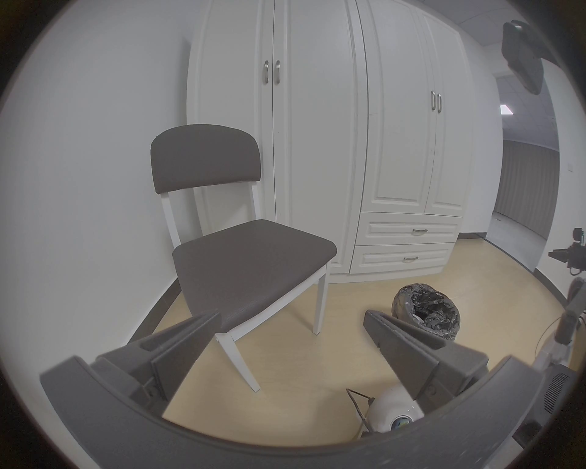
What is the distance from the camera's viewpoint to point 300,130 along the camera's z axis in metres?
0.57

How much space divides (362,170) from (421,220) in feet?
1.53

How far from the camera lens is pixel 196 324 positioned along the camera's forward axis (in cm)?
6.8

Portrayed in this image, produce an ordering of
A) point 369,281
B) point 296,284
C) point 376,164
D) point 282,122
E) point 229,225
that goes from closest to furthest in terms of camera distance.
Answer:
point 296,284, point 282,122, point 376,164, point 229,225, point 369,281

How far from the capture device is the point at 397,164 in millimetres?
610

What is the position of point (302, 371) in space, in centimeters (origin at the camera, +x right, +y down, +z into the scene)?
(3.8, 49.8, 46.2)

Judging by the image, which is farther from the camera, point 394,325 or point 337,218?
point 337,218

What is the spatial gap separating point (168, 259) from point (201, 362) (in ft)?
1.84

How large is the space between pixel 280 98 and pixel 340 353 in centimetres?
104.7

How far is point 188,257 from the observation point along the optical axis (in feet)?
1.21

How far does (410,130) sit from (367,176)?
0.32 m

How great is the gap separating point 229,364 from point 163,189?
0.65 meters

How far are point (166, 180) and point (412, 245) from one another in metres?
1.17

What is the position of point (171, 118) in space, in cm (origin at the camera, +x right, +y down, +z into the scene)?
(-64.8, -62.5, 58.8)

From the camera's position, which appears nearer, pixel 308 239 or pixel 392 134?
pixel 308 239

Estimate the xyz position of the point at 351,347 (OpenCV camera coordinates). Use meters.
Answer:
(0.243, 0.461, 0.542)

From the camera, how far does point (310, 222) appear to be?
2.421 feet

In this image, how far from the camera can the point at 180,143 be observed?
372mm

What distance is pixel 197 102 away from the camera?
19.59 inches

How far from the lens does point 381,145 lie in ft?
1.90

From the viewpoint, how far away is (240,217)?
2.376 feet

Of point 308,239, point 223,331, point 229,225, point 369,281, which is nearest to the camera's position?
point 223,331
